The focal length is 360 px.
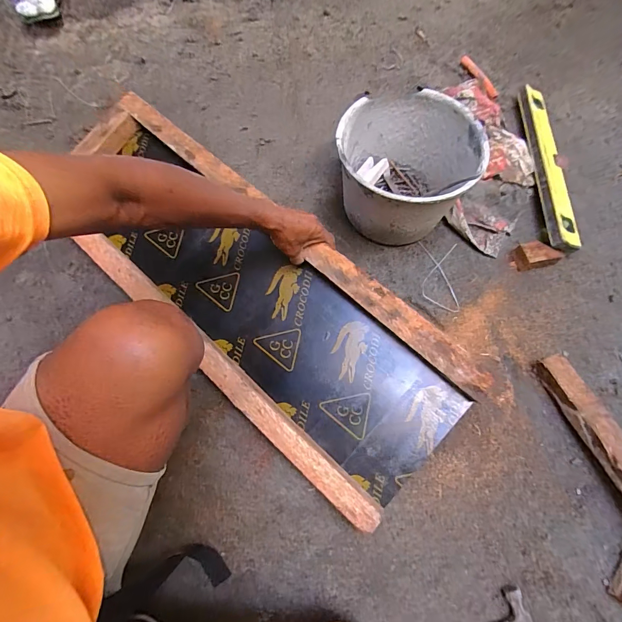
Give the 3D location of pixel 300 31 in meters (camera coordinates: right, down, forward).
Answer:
(-0.031, -0.816, 1.049)

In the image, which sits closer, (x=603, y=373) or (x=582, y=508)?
(x=582, y=508)

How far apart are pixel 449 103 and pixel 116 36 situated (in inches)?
36.71

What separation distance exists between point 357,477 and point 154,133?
78.4 centimetres

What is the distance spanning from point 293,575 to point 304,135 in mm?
928

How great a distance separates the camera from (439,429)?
59.4 cm

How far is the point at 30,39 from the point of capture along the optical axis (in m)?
0.965

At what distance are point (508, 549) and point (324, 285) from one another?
1.761 feet

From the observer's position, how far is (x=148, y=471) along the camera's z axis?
361 millimetres

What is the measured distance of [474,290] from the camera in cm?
76.2

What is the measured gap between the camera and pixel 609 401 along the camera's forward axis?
0.672m

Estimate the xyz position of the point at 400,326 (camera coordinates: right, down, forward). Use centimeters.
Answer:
(14.9, 2.5, 59.8)

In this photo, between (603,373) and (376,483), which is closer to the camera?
(376,483)

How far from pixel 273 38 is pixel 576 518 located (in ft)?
4.329

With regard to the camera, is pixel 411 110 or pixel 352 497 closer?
pixel 352 497

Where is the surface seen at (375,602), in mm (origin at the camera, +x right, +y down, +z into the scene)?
(100, 453, 558)

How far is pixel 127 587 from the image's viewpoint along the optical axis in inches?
21.07

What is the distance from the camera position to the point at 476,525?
0.599 metres

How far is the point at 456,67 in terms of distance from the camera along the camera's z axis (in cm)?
103.3

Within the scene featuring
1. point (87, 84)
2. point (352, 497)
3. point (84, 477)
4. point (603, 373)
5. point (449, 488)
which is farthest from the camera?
point (87, 84)

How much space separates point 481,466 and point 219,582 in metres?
0.471

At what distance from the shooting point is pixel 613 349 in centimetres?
71.1

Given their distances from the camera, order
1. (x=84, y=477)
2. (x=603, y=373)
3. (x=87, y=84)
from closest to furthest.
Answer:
(x=84, y=477) → (x=603, y=373) → (x=87, y=84)
